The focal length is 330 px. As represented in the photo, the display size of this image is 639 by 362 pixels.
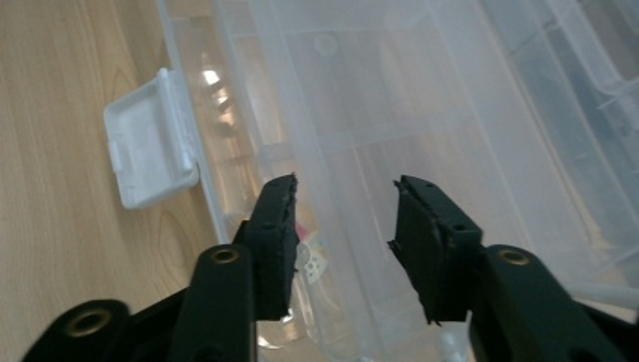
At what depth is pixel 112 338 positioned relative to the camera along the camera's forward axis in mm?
53

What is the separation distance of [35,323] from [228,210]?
141 millimetres

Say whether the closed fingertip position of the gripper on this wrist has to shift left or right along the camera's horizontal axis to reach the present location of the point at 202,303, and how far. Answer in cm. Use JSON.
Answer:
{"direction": "left", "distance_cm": 2.9}

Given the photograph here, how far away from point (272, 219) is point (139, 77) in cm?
25.9

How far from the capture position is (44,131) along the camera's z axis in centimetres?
24.0

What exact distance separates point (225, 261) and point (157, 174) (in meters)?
0.14

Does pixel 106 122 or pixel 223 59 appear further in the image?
pixel 223 59

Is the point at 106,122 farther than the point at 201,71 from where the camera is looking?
No

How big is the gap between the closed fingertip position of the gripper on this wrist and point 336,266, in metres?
0.18

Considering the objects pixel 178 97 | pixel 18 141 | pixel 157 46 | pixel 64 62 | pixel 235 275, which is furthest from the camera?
pixel 157 46

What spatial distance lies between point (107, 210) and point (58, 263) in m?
0.04

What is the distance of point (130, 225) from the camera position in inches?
9.51

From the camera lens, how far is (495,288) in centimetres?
6.5

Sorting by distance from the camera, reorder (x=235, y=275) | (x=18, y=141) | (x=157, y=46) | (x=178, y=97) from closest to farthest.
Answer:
1. (x=235, y=275)
2. (x=178, y=97)
3. (x=18, y=141)
4. (x=157, y=46)

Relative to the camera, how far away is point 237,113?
300mm

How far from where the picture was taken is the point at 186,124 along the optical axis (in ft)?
0.58

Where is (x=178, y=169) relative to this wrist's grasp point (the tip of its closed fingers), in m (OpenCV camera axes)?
(-0.085, -0.012, 0.064)

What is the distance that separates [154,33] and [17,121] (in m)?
0.13

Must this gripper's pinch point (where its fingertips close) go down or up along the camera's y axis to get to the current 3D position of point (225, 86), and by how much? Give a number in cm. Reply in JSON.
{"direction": "up", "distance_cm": 9.4}

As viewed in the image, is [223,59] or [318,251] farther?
[223,59]

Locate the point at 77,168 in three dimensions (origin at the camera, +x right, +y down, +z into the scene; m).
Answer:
(-0.178, -0.009, 0.241)

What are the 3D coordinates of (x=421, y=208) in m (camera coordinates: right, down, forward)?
(0.028, 0.008, 0.089)

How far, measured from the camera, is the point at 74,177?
0.24 m

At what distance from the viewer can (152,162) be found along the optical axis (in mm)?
193

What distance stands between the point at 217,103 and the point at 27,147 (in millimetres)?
141

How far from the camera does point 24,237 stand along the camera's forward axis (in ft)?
0.71

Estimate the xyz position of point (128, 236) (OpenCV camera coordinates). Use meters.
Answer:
(-0.140, 0.041, 0.239)
